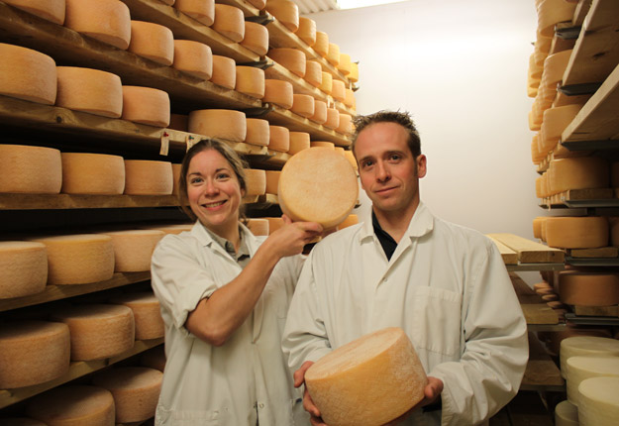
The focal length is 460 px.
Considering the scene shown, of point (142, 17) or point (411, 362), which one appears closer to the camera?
point (411, 362)

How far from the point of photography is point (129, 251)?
200 cm

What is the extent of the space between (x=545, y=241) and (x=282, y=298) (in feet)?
9.31

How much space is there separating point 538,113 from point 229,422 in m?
3.59

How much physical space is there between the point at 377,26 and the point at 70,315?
4750mm

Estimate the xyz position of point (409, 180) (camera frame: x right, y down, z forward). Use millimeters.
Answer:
(279, -90, 1281)

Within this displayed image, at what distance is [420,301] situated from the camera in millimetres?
1191

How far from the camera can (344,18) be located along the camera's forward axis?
18.2 ft

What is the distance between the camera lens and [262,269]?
4.32ft

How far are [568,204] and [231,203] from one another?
235 centimetres

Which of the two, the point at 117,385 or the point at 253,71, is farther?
the point at 253,71

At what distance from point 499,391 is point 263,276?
2.22ft

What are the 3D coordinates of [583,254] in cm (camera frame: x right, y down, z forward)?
(178, 27, 299)

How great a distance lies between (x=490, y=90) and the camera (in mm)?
4988

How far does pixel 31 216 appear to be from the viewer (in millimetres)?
2418

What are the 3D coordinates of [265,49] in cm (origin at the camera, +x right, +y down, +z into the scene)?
(-30, -112, 313)

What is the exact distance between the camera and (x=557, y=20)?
114 inches

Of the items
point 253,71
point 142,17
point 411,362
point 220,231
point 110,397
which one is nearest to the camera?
point 411,362

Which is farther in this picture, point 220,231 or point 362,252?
point 220,231

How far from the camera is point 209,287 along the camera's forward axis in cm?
131

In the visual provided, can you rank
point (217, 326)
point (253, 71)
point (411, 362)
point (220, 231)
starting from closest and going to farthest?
point (411, 362) < point (217, 326) < point (220, 231) < point (253, 71)

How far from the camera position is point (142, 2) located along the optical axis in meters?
2.19

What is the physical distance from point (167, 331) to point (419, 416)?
796mm
